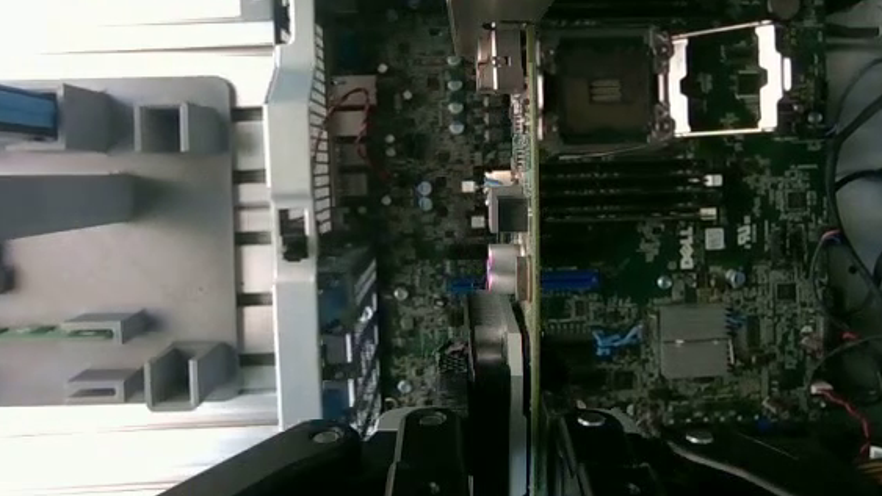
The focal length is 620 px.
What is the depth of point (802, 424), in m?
0.390
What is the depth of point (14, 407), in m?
0.393
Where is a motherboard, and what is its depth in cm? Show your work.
Position in the image: (677, 229)
Endpoints: (375, 185), (821, 185)
Size in pixels = 821 - 375 = 446 px
True size ≈ 28.1 cm
Depth = focal length * true size / size in pixels = 620 * 28.1 / 446 = 39.1 cm
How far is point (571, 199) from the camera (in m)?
0.379
